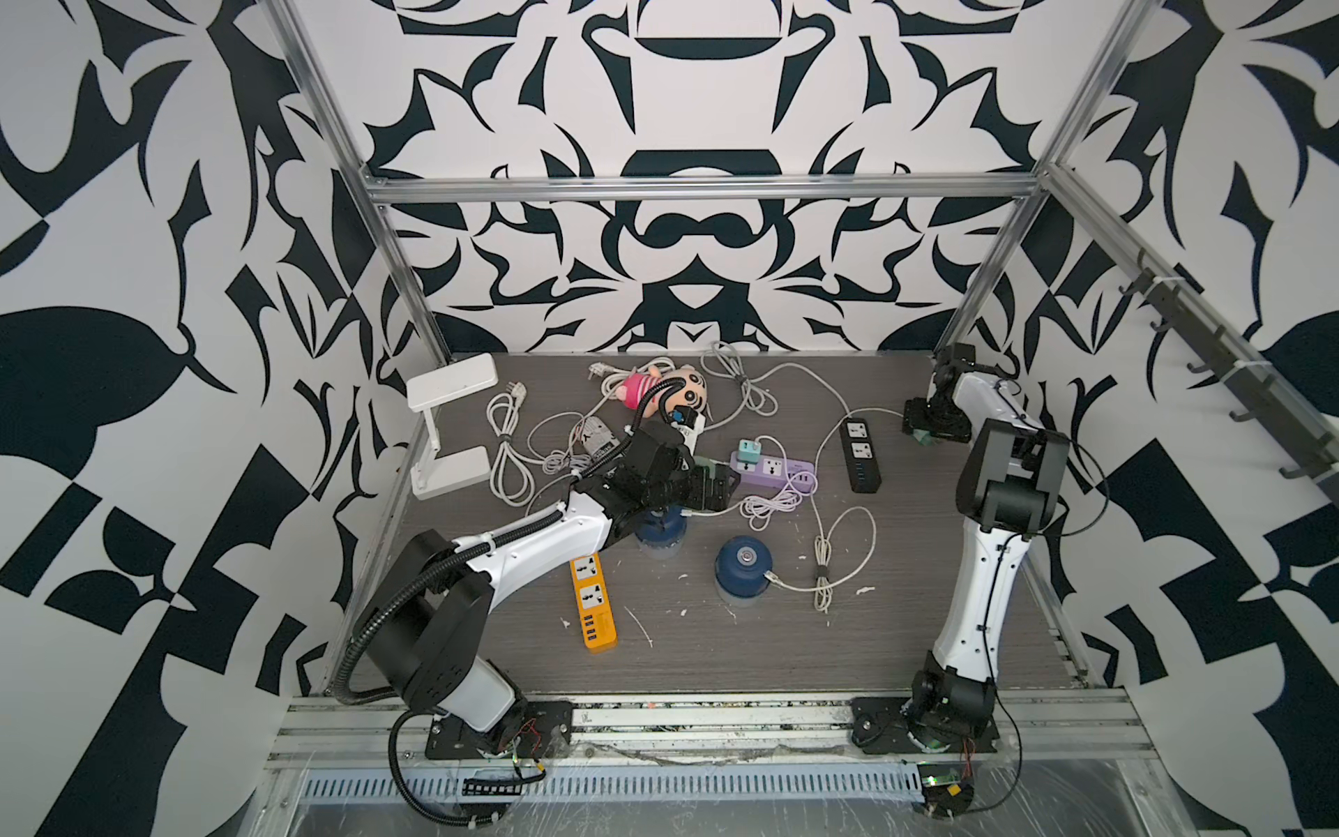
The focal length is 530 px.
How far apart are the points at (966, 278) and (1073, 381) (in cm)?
33.6
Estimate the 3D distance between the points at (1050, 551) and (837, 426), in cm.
42.2
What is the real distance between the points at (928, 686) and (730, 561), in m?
0.30
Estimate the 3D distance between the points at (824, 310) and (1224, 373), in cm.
66.4
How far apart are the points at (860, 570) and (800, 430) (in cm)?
38.1
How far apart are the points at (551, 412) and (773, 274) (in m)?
0.55
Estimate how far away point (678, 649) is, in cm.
82.8
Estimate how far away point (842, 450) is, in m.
1.06
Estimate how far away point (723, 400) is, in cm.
111.4
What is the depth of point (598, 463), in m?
0.68
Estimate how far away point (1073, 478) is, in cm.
87.7
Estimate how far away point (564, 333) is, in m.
1.22
